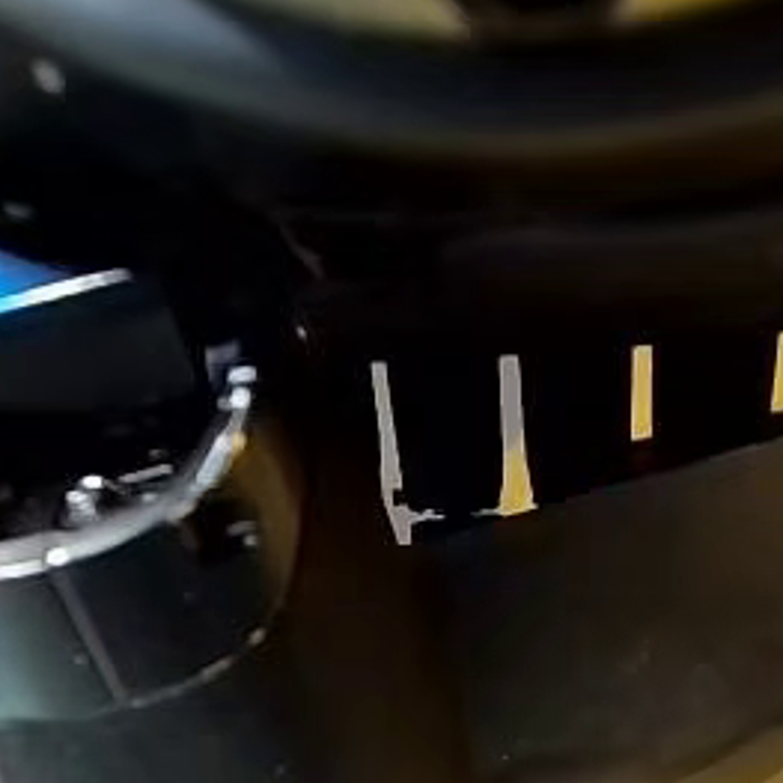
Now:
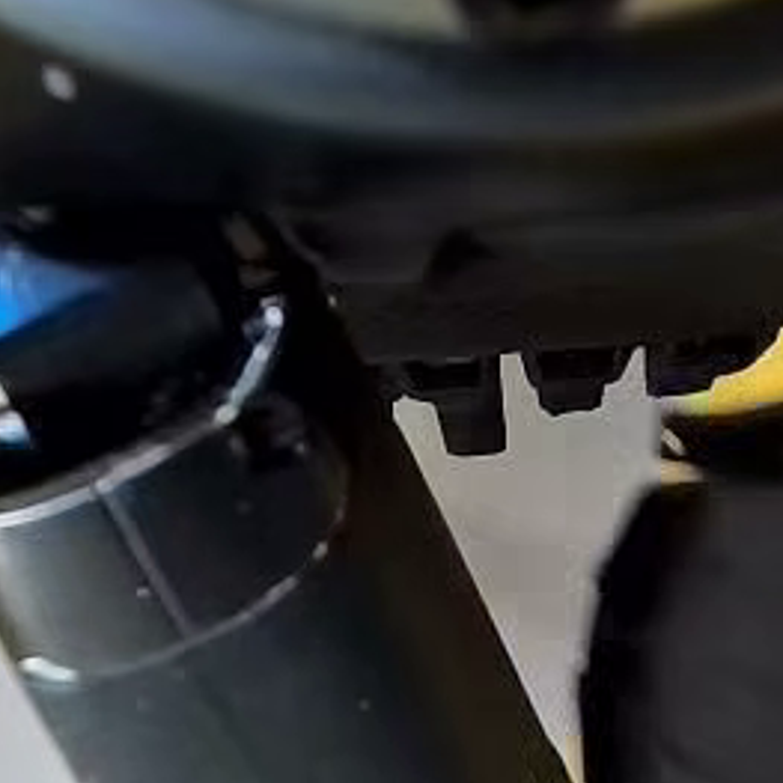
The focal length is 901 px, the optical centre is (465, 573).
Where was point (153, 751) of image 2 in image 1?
on the gripper
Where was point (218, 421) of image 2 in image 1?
moved
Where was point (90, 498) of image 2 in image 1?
moved
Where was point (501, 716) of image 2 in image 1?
on the gripper
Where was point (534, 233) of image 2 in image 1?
on the gripper
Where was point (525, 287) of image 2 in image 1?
on the gripper
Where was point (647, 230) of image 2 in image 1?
on the gripper
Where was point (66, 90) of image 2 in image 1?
on the gripper
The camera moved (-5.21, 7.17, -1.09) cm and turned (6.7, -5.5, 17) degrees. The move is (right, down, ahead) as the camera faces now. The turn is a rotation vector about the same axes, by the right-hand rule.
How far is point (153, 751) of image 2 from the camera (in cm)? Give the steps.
In image 1: it moves with the camera, so can't triangulate
Estimated depth ≈ 6.5 cm
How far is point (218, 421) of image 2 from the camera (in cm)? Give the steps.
In image 1: it moved, so can't triangulate
Estimated depth ≈ 6.1 cm
